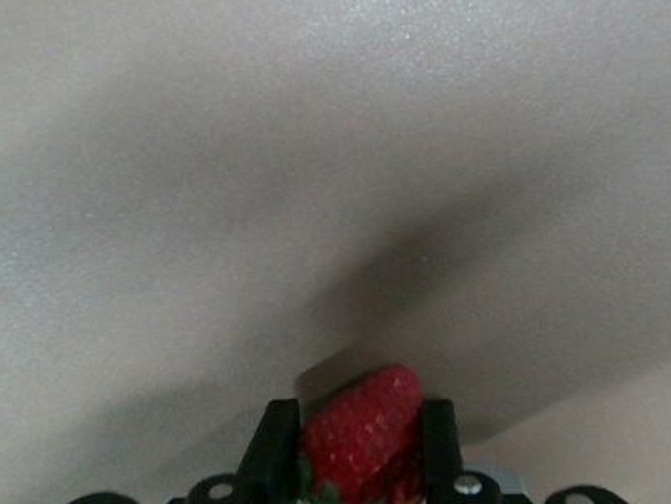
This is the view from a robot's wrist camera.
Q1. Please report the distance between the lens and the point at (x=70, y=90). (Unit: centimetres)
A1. 14.9 centimetres

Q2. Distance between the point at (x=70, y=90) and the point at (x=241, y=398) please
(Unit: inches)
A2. 3.2 inches

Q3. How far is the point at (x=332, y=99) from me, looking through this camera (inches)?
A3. 5.7 inches

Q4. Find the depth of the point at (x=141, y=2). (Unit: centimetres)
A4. 14.2 centimetres

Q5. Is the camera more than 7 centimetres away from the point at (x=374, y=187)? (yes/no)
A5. yes

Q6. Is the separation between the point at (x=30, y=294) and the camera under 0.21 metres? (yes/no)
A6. yes

